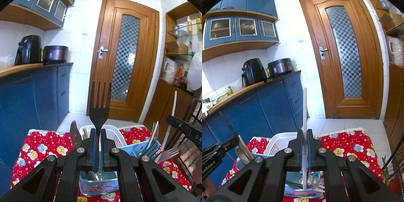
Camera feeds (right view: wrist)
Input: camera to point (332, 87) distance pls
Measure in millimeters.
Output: Approximately 1212 mm.
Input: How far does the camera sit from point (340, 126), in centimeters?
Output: Approximately 119.8 cm.
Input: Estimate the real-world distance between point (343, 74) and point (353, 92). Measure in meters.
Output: Approximately 0.275 m.
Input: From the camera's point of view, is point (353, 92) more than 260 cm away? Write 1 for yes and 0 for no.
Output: 0
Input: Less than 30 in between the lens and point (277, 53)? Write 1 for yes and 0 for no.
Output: 0
